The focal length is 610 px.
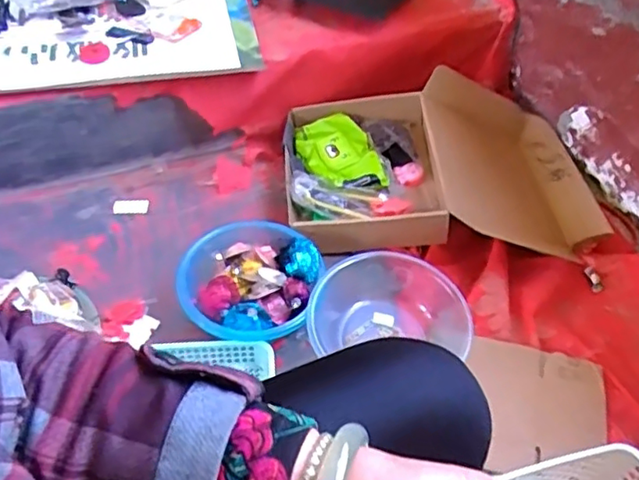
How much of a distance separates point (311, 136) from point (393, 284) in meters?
0.372

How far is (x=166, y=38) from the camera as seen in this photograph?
1.132 m

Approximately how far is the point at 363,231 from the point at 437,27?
1.553 feet

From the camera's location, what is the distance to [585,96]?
1.146m

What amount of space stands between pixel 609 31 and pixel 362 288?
62.8 cm

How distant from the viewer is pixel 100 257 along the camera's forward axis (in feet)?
3.530

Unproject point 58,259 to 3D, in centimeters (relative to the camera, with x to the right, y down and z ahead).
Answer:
(-46.5, 3.6, 108.1)

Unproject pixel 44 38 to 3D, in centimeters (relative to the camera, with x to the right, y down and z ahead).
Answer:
(-51.2, -37.4, 112.7)

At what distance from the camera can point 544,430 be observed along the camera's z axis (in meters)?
0.870

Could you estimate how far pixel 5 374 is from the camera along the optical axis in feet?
0.946

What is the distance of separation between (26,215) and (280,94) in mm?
520

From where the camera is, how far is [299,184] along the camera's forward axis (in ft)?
3.524

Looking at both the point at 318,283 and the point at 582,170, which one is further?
the point at 582,170

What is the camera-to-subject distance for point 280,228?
101.1 cm

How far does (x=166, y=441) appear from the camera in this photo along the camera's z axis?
0.947 ft

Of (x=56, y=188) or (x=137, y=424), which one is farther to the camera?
(x=56, y=188)

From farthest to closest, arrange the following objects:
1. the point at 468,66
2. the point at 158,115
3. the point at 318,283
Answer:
the point at 468,66
the point at 158,115
the point at 318,283

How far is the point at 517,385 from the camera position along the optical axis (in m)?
0.912

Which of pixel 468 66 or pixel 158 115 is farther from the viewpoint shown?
pixel 468 66

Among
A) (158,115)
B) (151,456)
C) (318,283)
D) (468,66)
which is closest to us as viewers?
(151,456)

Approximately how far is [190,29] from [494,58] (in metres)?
0.641

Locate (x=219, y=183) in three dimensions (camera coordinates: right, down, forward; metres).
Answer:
(-0.194, -0.110, 1.179)

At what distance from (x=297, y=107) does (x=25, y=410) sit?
38.00 inches
